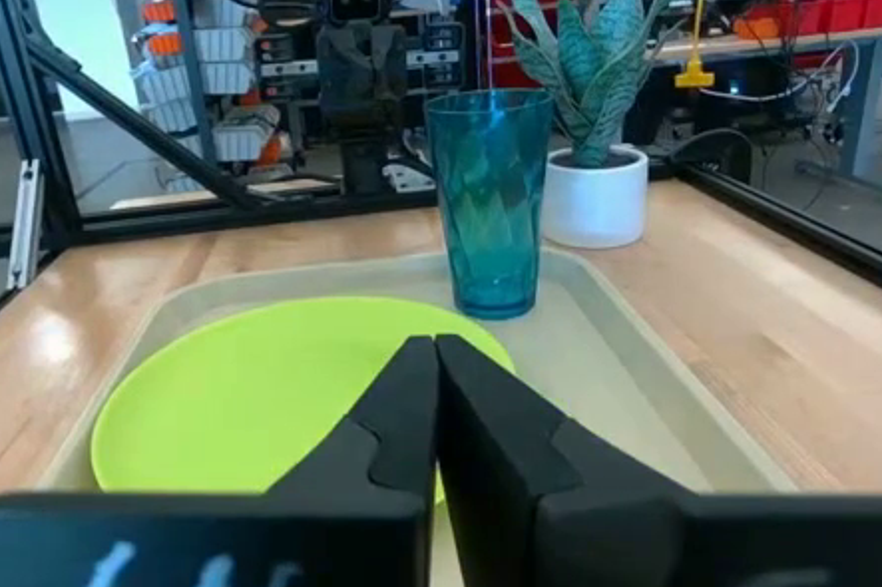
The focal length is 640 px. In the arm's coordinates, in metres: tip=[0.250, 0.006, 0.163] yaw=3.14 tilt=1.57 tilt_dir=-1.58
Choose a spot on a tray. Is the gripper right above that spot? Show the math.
Tray: pixel (596, 363)
Spot straight below the gripper: below the picture
Error right in the picture ≈ 0.115 m
Error up in the picture ≈ 0.253 m
Picture right, in the arm's axes = (cos(yaw), sin(yaw)) = (cos(3.14), sin(3.14)) = (-1.000, 0.002)
Picture up, in the arm's axes = (-sin(yaw), cos(yaw)) = (-0.002, -1.000)
Move = error right × picture right + error up × picture up = 0.115 × (-1.000, 0.002) + 0.253 × (-0.002, -1.000) = (-0.116, -0.253) m
New position = tip + move = (0.250, 0.006) + (-0.116, -0.253) = (0.134, -0.247) m
Length of the move = √((-0.116)² + (-0.253)²) = 0.278 m
Lined up (within 0.02 m)? 0.278 ≥ 0.02, so no
